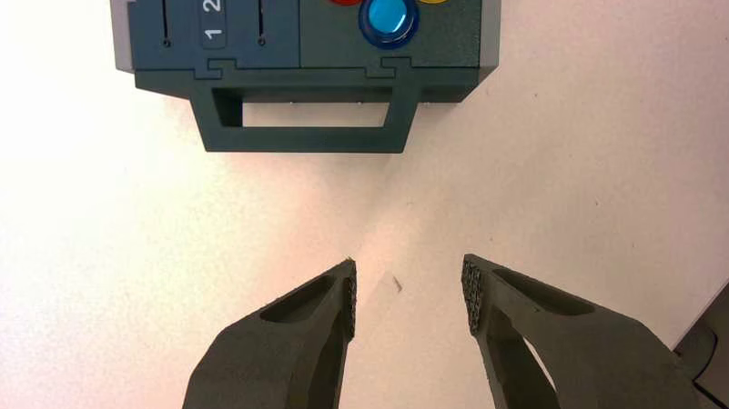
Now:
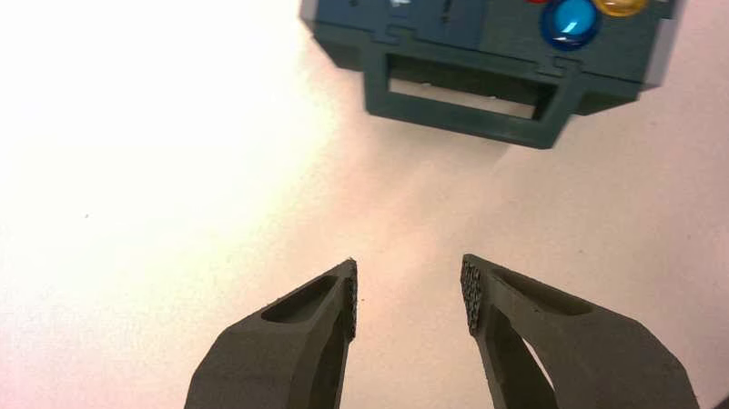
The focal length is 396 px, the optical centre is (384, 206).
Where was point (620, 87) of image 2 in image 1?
[457, 76]
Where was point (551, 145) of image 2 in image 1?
[402, 150]
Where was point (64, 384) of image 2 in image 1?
out of view
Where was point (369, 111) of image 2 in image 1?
[208, 149]
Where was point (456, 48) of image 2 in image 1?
[280, 69]
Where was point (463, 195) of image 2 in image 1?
[360, 206]
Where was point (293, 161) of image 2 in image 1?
[185, 204]
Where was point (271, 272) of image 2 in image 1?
[191, 318]
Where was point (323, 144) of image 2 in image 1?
[210, 181]
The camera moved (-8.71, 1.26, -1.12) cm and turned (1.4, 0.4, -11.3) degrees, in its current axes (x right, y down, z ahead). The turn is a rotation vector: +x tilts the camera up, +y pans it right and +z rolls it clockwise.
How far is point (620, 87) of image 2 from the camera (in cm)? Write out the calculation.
Match in image 1: (457, 76)
Lens distortion: small
With the camera's turn undone = (457, 76) rotated by (-1.4, -0.4, 11.3) degrees = (477, 103)
Disparity in x = 477 - 620 = -143 px
Pixels from centre = 477 - 384 = 93 px
Depth = (focal length * move right - pixels from centre * move ahead) / disparity = (396 * (-8.71) - 93 * (-1.12)) / (-143) = (-3449.16 - (-104.16)) / (-143) = -3345 / (-143) = 23.4 cm
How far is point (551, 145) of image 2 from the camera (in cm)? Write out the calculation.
Match in image 1: (402, 150)
Lens distortion: small
With the camera's turn undone = (402, 150) rotated by (-1.4, -0.4, 11.3) degrees = (409, 164)
Disparity in x = 409 - 551 = -142 px
Pixels from centre = 409 - 384 = 25 px
Depth = (focal length * move right - pixels from centre * move ahead) / disparity = (396 * (-8.71) - 25 * (-1.12)) / (-142) = (-3449.16 - (-28)) / (-142) = -3421.16 / (-142) = 24.1 cm
